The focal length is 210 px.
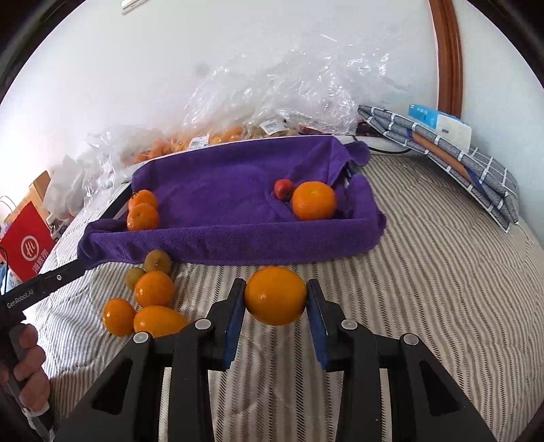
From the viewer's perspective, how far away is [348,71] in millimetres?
239

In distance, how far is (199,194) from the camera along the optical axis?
0.880ft

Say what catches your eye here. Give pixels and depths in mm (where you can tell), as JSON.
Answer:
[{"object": "blue box", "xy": [424, 115], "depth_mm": 284}, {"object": "purple-towel-lined tray", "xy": [238, 238], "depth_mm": 159}, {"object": "red bag", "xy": [29, 248]}, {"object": "small red fruit", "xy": [284, 189], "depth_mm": 220}]

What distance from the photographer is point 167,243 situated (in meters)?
0.170

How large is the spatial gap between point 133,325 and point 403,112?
586 mm

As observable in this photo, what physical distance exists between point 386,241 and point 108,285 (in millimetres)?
294

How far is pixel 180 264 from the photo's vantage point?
0.615 feet

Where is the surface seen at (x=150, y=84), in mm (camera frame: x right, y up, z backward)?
(-315, 369, -359)

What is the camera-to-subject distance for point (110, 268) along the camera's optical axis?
0.193 m

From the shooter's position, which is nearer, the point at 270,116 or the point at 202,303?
the point at 202,303

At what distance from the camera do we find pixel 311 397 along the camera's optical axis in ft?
0.306

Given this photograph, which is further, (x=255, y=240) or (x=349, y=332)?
(x=255, y=240)

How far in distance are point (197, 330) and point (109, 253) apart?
0.684 feet

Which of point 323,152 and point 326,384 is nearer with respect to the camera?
point 326,384

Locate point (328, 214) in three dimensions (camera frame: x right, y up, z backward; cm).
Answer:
(4.6, 1.4, -17.8)

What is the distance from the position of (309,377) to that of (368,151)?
0.289m

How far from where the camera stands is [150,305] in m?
0.128

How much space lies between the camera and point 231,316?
0.081m
